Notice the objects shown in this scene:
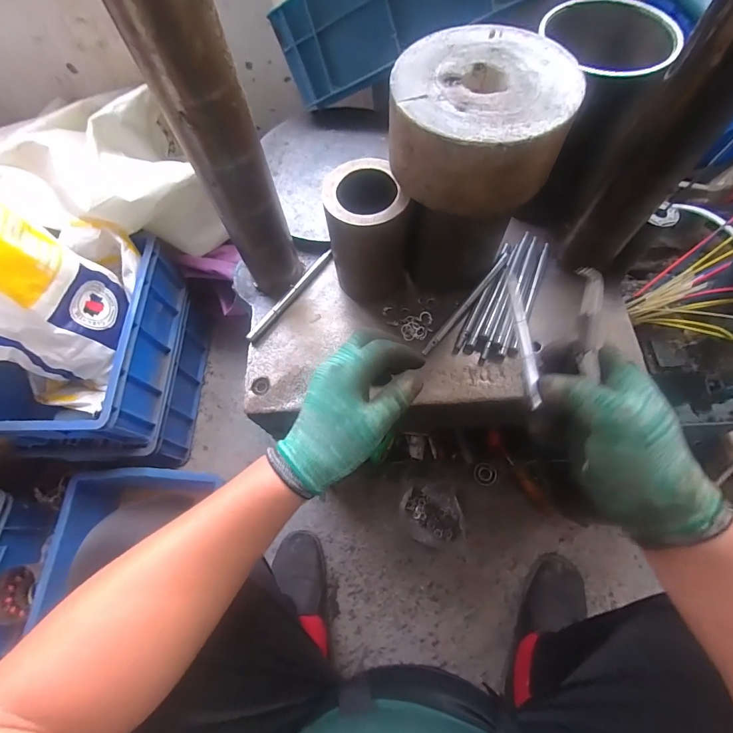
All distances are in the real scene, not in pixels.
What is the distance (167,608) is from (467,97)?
0.45m

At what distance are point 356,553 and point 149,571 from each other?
1.790 ft

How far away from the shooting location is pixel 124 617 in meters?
0.27

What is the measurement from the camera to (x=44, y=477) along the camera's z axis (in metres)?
0.75

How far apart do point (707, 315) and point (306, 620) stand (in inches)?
30.34

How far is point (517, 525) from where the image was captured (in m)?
0.77

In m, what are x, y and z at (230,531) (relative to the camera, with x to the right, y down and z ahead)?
(-0.107, 0.129, 0.292)

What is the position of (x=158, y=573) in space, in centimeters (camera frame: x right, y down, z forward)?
(-15.8, 15.7, 28.4)

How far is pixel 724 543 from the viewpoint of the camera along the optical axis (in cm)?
22.9

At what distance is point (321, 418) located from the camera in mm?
305

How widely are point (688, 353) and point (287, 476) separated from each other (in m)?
0.57

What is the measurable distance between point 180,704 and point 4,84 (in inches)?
45.08

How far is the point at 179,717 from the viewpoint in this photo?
33.5cm

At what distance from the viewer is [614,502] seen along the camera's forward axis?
0.25 m

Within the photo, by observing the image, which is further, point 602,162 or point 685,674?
point 602,162

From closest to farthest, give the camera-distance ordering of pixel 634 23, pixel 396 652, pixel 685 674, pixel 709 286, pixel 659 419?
pixel 659 419, pixel 685 674, pixel 634 23, pixel 709 286, pixel 396 652

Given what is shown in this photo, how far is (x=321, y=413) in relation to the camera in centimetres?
30.7

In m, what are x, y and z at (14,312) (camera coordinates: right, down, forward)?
(-0.531, -0.082, 0.563)

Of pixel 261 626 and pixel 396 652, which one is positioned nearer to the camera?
pixel 261 626

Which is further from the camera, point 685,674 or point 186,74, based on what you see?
point 685,674

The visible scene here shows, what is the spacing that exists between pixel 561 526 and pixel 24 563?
1061 mm

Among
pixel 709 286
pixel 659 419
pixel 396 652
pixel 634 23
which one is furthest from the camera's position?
pixel 396 652

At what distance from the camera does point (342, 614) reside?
718mm
